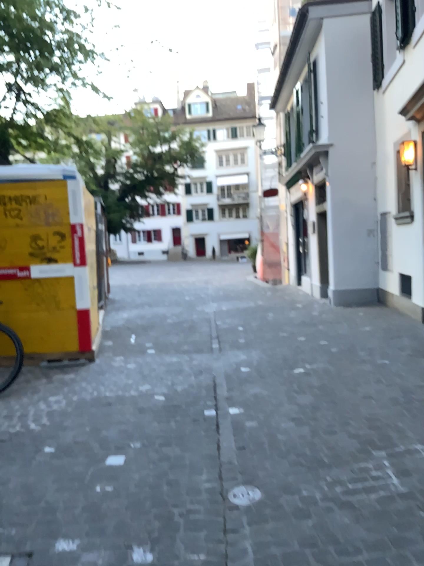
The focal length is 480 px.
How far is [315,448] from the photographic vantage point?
117 inches

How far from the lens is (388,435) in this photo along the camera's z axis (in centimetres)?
306

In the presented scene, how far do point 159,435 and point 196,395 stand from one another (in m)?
0.93

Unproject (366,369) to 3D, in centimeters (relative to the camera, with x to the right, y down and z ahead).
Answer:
(150, 89, 461)

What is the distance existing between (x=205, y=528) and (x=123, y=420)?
1677 millimetres

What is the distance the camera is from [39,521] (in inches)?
92.7

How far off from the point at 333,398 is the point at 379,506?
1.62 m

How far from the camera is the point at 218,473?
2.80m

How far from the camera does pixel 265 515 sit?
7.62ft

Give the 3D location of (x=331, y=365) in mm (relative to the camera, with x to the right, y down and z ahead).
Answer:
(1232, 901, 4887)

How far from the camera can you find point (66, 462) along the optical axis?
304 cm

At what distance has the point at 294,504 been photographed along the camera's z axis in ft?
7.83

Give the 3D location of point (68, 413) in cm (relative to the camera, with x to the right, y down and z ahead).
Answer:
(-120, 115, 401)

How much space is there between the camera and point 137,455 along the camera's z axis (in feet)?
10.2

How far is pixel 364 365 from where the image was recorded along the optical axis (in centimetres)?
477
